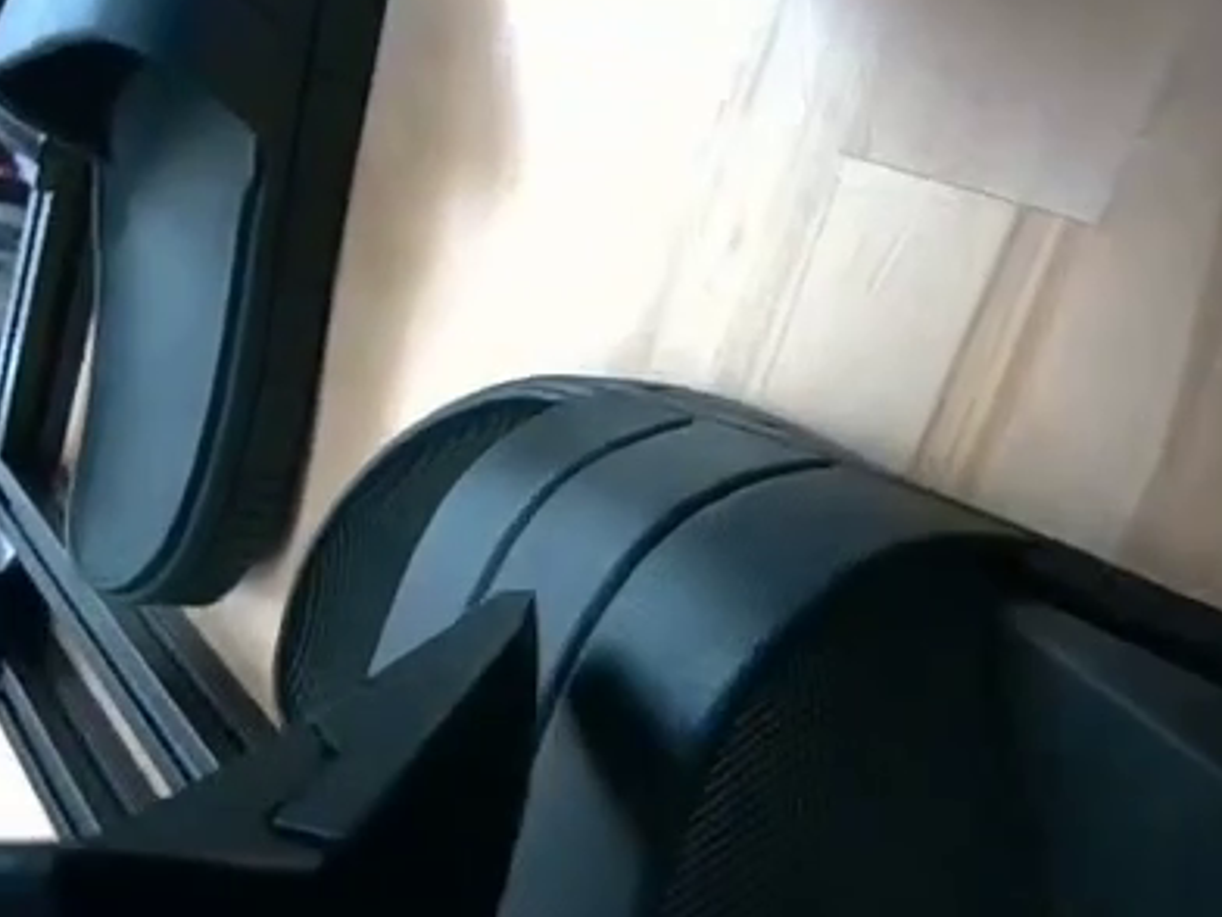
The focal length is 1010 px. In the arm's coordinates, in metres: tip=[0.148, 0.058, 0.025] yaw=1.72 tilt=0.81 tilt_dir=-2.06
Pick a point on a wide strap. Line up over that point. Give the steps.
Wide strap: pixel (743, 575)
Spot straight below the gripper: (779, 646)
Gap right in the image ≈ 0.003 m
Gap up in the image ≈ 0.009 m
Image right, in the arm's axes = (cos(yaw), sin(yaw)) = (cos(1.72), sin(1.72)) = (-0.149, 0.989)
Image up, in the arm's axes = (-sin(yaw), cos(yaw)) = (-0.989, -0.149)
Move = gap right × image right + gap up × image up = 0.003 × (-0.149, 0.989) + 0.009 × (-0.989, -0.149) = (-0.009, 0.002) m
New position = tip + move = (0.148, 0.058) + (-0.009, 0.002) = (0.139, 0.060) m
Distance to move = √((-0.009)² + 0.002²) = 0.009 m
Lined up already (within 0.02 m)? 0.009 < 0.02, so yes
